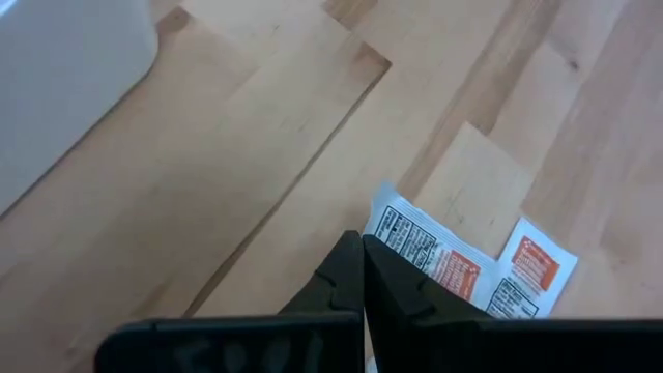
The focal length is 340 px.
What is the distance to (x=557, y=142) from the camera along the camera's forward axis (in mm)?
171

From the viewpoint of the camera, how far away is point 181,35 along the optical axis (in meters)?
0.14

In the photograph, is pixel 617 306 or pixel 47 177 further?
pixel 617 306

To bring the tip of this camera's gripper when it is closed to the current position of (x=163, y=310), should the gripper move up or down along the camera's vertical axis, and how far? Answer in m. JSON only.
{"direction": "down", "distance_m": 0.025}

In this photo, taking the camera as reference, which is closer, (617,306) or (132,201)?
(132,201)

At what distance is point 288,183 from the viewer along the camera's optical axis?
13.9 cm

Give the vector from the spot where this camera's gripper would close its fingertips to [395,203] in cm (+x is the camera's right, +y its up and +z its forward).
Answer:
(1.6, 1.3, 3.5)

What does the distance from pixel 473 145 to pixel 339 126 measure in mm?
66

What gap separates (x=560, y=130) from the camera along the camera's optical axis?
0.567 ft

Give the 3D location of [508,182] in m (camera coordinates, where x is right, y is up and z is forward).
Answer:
(0.083, 0.003, 0.159)

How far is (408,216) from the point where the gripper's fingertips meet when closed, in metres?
0.04

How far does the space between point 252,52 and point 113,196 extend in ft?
0.27

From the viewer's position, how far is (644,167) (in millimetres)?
179

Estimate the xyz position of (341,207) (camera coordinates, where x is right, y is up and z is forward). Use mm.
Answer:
(3, -8, 141)

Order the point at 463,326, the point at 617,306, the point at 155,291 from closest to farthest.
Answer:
the point at 463,326 → the point at 155,291 → the point at 617,306

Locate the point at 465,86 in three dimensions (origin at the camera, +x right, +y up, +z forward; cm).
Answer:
(6.6, 5.1, 16.7)

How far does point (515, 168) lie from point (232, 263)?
0.14 meters

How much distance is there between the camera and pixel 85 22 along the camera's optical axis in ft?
0.30

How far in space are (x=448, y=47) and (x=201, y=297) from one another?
0.16 metres

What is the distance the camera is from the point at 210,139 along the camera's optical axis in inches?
5.38

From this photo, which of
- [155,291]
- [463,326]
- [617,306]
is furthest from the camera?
[617,306]

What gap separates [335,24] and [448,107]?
6.7 centimetres

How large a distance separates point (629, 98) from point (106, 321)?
27.5cm

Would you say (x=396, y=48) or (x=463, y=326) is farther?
(x=396, y=48)

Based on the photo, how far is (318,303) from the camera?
63mm

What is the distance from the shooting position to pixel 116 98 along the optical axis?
12.8 cm

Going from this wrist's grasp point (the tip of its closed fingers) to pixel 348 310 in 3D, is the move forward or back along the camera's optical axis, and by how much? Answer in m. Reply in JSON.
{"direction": "back", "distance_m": 0.049}
